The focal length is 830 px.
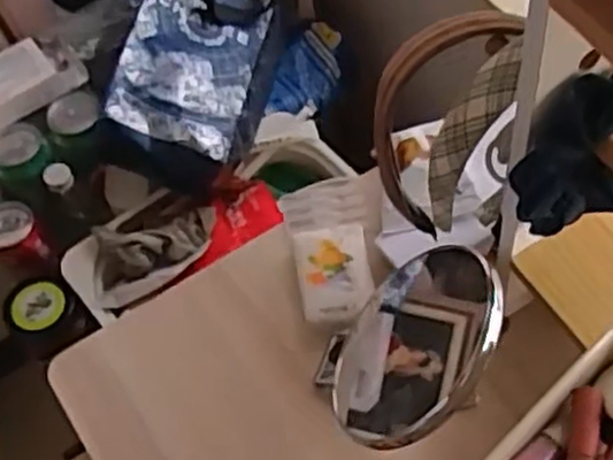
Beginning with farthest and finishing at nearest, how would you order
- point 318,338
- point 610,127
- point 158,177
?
point 158,177 > point 318,338 > point 610,127

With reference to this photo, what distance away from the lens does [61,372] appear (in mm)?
641

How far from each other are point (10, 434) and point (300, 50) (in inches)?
29.84

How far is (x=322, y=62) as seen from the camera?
40.08 inches

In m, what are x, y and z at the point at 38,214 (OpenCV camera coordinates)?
(-0.271, -0.014, 0.881)

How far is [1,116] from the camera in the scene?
88.4cm

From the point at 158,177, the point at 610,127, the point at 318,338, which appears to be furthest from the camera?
the point at 158,177

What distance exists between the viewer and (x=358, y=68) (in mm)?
1001

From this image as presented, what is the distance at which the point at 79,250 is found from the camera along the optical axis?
88.9 centimetres

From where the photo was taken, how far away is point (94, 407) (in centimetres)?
63.4

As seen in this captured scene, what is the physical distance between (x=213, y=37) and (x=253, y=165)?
141 millimetres

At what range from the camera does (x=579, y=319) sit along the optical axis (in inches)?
21.32

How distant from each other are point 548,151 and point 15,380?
1158 millimetres

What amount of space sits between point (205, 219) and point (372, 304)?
318 millimetres

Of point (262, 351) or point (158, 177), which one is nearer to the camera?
point (262, 351)

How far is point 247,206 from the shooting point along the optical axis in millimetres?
917

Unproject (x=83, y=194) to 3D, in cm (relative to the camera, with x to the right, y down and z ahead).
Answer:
(-23.4, -3.5, 91.0)

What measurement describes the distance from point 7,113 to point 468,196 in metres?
0.500

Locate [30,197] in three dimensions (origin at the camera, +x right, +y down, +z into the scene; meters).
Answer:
(-0.279, -0.031, 0.883)

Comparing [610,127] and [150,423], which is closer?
[610,127]

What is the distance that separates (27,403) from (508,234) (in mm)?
1031

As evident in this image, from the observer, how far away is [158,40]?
0.854m
